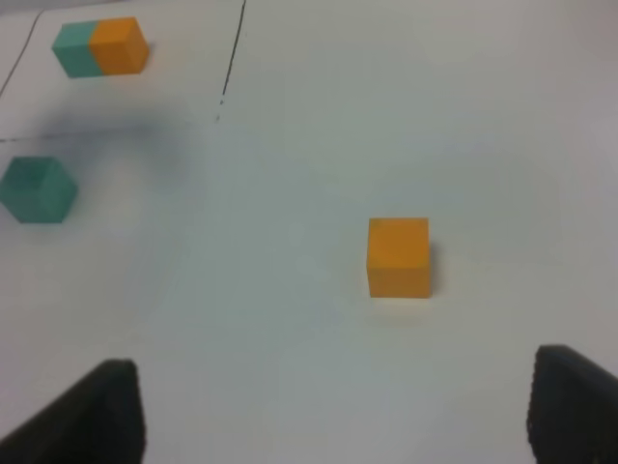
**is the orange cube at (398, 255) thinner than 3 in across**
yes

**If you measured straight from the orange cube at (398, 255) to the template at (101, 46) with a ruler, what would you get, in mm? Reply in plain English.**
The Euclidean distance from the orange cube at (398, 255) to the template at (101, 46) measures 387 mm.

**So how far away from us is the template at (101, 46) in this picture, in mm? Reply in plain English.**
The distance from the camera to the template at (101, 46) is 583 mm.

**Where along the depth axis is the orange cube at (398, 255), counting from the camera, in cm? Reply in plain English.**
Measured from the camera, the orange cube at (398, 255) is 37.8 cm away.

